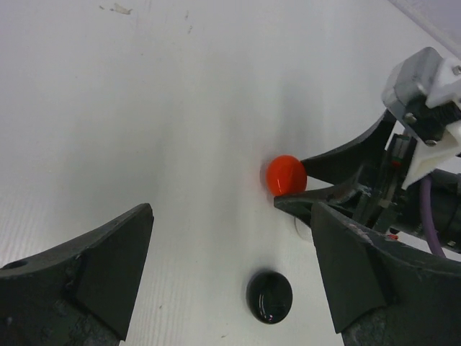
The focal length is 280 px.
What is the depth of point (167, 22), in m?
0.28
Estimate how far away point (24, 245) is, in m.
0.20
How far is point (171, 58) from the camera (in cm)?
27.6
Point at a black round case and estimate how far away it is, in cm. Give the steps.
Position in the image: (270, 296)
Edges: (246, 297), (292, 297)
Apparent span = 292 − 246 = 46 px
Physical span ≈ 4.7 cm
Distance = focal length × physical span / apparent span = 280 × 4.7 / 46 = 28.6 cm
